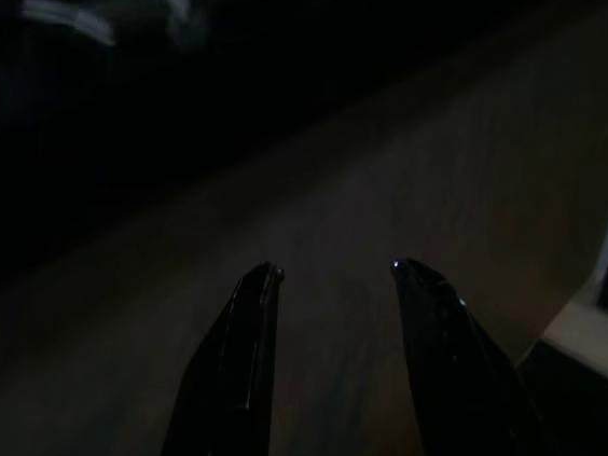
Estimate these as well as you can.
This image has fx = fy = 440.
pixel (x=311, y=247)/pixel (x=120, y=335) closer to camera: pixel (x=120, y=335)
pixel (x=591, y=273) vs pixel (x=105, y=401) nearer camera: pixel (x=105, y=401)
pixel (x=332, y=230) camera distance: 31.0 centimeters
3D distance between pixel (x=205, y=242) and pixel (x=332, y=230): 10.3 centimeters
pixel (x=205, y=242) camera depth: 23.9 centimeters
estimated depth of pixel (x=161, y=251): 22.3 centimeters
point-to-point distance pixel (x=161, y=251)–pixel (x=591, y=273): 102.8 centimeters
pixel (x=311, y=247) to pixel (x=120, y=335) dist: 13.2 centimeters
